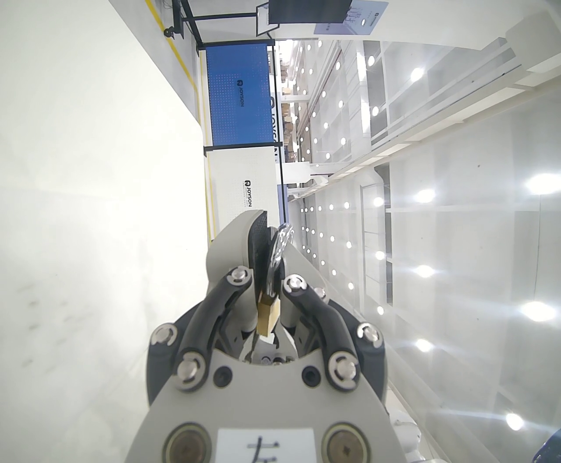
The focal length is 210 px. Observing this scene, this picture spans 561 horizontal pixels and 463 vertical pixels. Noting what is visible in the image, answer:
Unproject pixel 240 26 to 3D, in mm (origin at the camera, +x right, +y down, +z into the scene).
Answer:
(-415, -2672, 2576)

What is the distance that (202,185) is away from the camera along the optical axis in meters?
0.605

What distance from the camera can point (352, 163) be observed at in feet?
26.186

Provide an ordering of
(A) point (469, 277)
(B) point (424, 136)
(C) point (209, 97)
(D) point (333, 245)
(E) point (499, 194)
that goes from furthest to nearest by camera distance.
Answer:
(D) point (333, 245), (B) point (424, 136), (A) point (469, 277), (E) point (499, 194), (C) point (209, 97)

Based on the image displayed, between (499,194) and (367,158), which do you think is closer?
(499,194)

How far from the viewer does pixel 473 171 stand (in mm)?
5072

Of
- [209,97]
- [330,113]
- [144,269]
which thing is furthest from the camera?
[330,113]

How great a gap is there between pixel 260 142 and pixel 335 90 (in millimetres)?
7140

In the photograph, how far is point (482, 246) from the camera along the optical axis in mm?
5006

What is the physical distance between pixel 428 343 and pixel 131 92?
879.5cm

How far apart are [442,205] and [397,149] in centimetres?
224.8

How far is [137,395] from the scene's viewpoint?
27.0 centimetres

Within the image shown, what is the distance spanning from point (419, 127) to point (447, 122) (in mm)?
655

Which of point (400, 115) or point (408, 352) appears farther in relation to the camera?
point (408, 352)

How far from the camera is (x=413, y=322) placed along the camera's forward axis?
266.80 inches

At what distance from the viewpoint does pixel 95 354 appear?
20.2 centimetres

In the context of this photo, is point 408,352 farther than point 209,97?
Yes

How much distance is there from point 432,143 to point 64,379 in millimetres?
7977

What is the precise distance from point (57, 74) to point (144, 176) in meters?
0.158

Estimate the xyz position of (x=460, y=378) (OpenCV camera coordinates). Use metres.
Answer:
(5.412, 4.229, 5.516)

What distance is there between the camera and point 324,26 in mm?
2636

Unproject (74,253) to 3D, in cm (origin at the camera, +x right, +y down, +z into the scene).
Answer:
(-18.4, 2.0, 18.4)

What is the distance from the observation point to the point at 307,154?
9.341 m
